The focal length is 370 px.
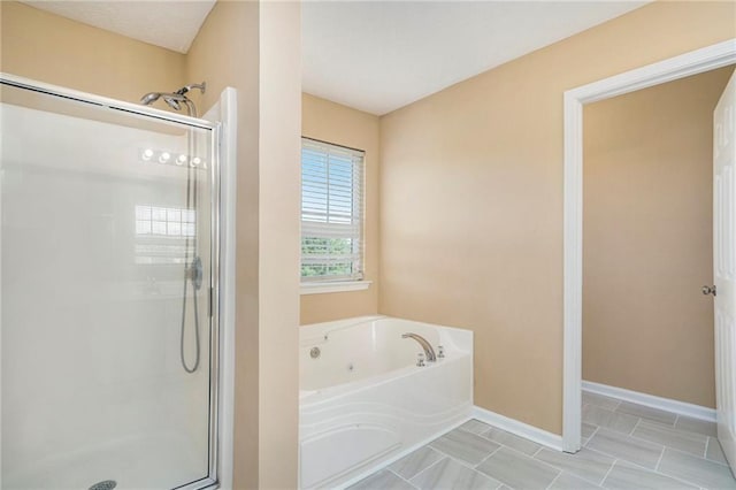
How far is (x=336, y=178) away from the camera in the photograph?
3.26 metres

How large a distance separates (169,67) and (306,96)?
98 cm

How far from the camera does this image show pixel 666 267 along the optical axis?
273cm

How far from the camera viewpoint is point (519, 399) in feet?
7.90

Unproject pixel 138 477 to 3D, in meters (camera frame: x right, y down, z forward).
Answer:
(-1.05, 1.06, 1.70)

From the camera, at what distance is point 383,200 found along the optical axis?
3494 mm

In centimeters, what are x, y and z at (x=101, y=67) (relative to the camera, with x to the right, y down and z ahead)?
(-158, -105, 221)

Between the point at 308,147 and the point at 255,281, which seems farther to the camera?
the point at 308,147

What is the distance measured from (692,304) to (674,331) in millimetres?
234

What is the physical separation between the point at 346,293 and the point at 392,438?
1406 mm

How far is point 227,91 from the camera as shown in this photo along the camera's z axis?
1.68 meters

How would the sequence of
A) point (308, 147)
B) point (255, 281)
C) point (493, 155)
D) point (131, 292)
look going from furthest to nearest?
point (308, 147), point (493, 155), point (131, 292), point (255, 281)

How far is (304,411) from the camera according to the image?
1.72 metres

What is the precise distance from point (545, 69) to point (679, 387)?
241 centimetres

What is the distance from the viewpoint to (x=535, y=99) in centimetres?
237

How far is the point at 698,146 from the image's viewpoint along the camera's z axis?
8.52 ft

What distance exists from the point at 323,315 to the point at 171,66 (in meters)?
2.10

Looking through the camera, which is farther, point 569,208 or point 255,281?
point 569,208

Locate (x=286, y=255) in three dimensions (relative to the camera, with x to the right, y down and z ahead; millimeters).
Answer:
(-336, 45, 1543)

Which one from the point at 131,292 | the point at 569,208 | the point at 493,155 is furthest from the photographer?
the point at 493,155

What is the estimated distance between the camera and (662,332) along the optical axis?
274cm

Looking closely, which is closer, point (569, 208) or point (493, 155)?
point (569, 208)

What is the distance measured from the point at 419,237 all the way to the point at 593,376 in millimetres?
1841
